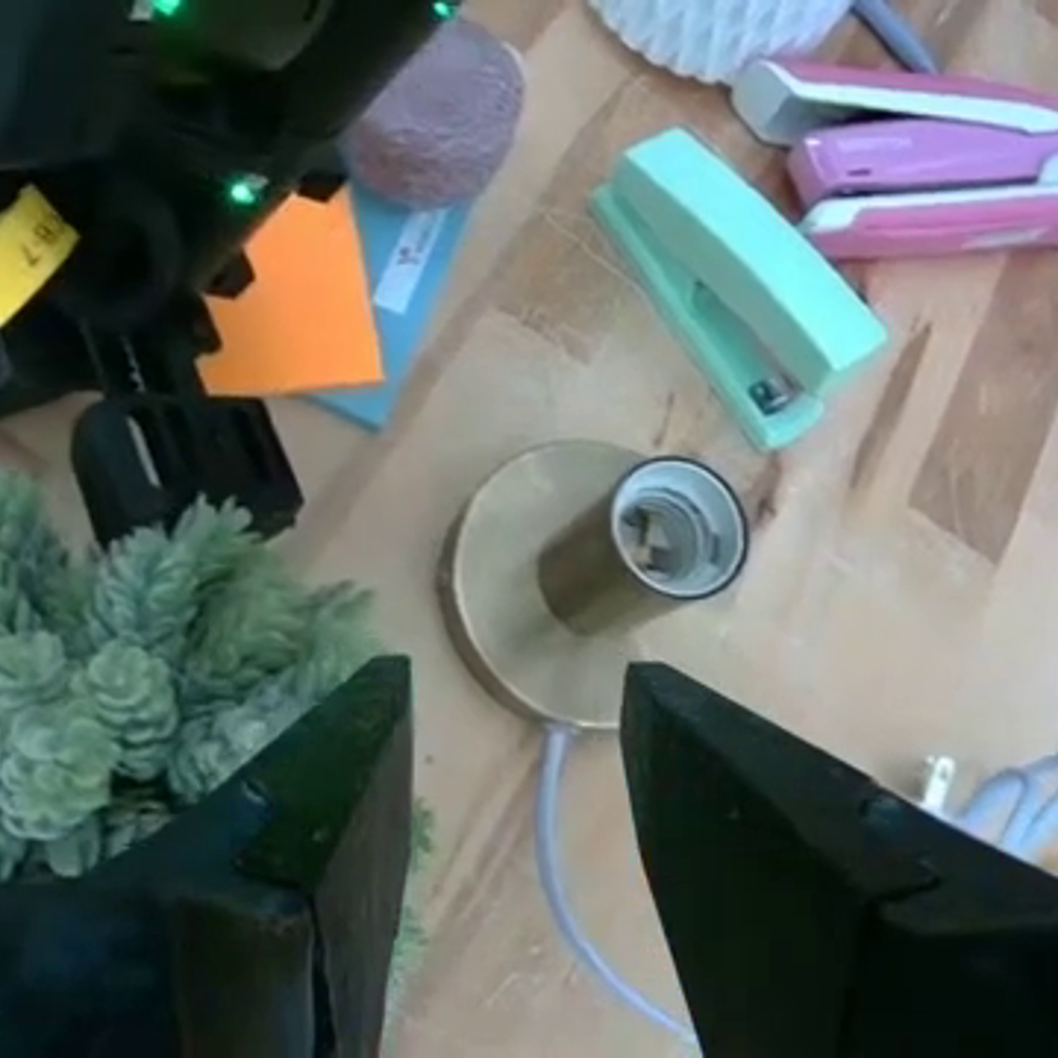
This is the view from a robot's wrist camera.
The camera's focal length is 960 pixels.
<question>If the camera image is displayed rotated a half-turn, which side, left or right, would the green stapler at (777,324) be on relative to the pink stapler at (938,163)?</question>
<answer>right</answer>
<question>Tap the green stapler at (777,324) on its left side, camera view. Does the green stapler at (777,324) end up closer or farther, relative to the pink stapler at (938,163)?</question>
<answer>closer</answer>
<question>After applying np.flipud to the image, which would appear lower, the pink stapler at (938,163) or the green stapler at (777,324)?</question>
<answer>the pink stapler</answer>
<question>Suppose a toy car drives from the orange note straight to the photo's left side. Does it have to cross the middle of the photo?</question>
<answer>no</answer>
<question>Zoomed in at the bottom of this image and scrolling up, which of the pink stapler at (938,163) or the green stapler at (777,324) comes into view first?</question>
<answer>the green stapler</answer>
